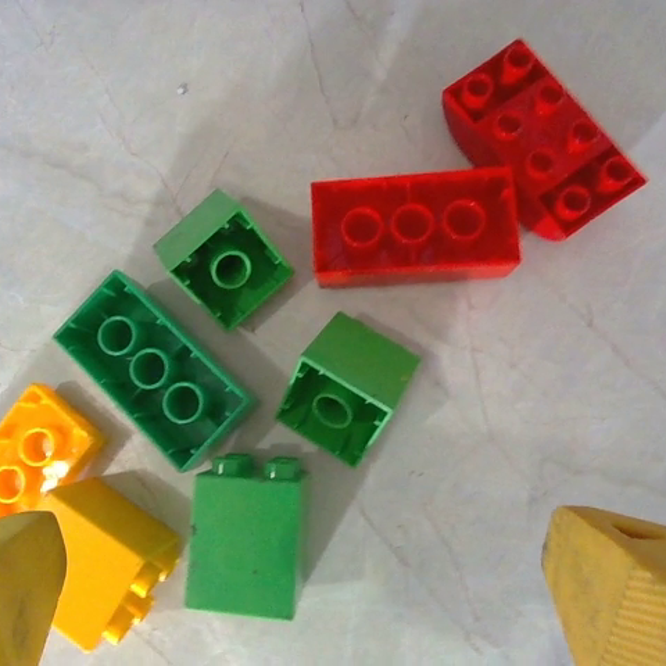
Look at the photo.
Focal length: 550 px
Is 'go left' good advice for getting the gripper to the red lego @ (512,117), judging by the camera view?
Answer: no
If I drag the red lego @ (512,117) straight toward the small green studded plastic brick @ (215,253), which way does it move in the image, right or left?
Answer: left
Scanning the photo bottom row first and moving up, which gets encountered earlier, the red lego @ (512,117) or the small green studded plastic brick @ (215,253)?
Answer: the small green studded plastic brick
